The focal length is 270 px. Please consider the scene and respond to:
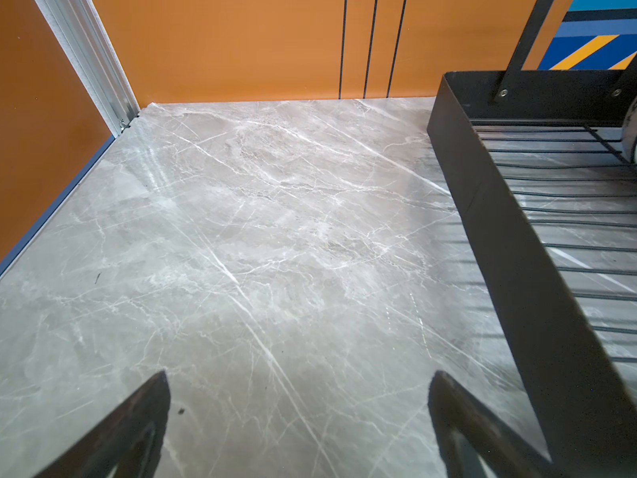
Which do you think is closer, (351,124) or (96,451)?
(96,451)

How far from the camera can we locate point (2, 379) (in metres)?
0.15

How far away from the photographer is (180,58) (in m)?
0.36

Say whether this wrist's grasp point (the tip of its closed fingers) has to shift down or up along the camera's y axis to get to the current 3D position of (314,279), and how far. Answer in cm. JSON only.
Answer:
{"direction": "up", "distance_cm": 2.2}

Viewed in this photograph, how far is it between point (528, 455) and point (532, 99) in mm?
345

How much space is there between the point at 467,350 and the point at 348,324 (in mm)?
72

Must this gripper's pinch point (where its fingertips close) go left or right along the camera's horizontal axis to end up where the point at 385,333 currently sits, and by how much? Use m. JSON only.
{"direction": "right", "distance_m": 0.049}

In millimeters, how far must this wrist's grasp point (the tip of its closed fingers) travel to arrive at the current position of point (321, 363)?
72

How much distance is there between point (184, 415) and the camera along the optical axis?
0.14m

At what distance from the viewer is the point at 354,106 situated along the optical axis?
0.37 m

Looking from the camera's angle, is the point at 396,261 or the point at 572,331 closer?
the point at 572,331

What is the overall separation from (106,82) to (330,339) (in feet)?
1.47

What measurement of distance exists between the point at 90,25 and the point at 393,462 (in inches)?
20.46

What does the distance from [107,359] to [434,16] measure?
0.48 metres

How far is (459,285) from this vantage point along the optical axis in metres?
0.20

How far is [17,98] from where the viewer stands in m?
0.26

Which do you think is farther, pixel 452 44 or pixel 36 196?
pixel 452 44

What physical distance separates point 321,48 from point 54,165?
0.37 m

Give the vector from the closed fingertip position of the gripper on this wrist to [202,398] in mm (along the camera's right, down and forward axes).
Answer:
(-59, 36, 55)

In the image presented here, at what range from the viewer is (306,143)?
0.31m

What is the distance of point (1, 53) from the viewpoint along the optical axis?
0.25m

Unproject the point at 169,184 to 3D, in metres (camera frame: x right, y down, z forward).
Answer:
(-0.155, -0.052, 0.265)

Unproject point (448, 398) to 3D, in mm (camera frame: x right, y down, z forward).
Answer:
(42, 48, 91)

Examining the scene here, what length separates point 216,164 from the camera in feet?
0.94

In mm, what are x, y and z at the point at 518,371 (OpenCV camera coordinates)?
(113, 70, 162)

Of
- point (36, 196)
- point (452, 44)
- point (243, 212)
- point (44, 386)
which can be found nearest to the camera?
point (44, 386)

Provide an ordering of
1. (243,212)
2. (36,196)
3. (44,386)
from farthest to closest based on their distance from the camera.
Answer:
(36,196) > (243,212) > (44,386)
